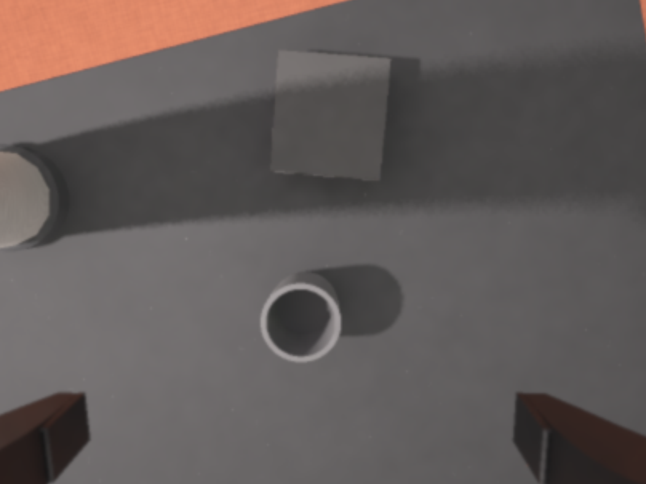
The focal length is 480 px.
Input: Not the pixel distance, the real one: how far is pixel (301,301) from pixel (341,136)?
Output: 5.7 in.
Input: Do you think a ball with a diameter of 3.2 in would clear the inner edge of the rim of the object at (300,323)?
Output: No.
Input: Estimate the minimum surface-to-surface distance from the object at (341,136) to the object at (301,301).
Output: 3.3 in.
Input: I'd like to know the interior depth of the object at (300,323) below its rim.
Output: 2.2 in.
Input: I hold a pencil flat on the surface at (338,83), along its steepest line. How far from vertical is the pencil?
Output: 90 deg.
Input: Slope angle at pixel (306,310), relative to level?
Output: 0 deg.
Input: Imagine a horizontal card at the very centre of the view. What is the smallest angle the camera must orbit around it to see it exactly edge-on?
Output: 84 deg.
